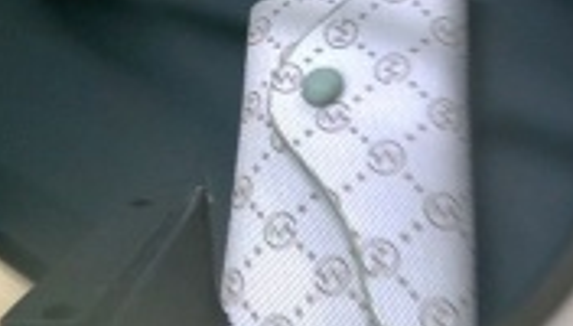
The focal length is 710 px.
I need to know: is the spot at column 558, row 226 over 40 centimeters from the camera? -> no
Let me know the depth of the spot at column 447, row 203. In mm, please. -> approximately 159 millimeters
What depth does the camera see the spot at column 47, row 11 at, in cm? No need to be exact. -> approximately 27 centimeters
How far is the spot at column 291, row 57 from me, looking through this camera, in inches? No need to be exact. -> approximately 7 inches
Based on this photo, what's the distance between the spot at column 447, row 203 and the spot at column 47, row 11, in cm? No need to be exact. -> approximately 18 centimeters
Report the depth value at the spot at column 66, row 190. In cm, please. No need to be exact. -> approximately 23 centimeters
